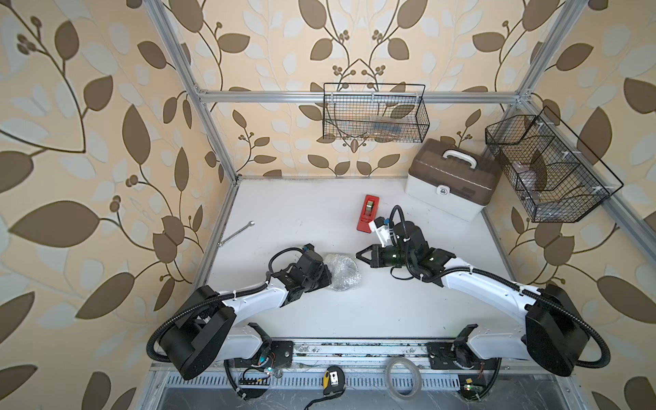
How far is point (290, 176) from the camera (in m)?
1.259
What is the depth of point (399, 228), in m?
0.656
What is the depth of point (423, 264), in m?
0.612
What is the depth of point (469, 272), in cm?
53.7
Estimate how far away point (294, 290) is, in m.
0.640
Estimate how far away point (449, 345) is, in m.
0.765
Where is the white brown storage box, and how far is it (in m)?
(459, 183), 0.927 m
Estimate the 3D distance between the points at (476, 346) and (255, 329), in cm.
56.1
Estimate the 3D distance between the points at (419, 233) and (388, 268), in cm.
15.9
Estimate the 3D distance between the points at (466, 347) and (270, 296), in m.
0.508
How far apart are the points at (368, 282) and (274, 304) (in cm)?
41.2
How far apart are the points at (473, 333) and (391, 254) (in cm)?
28.7
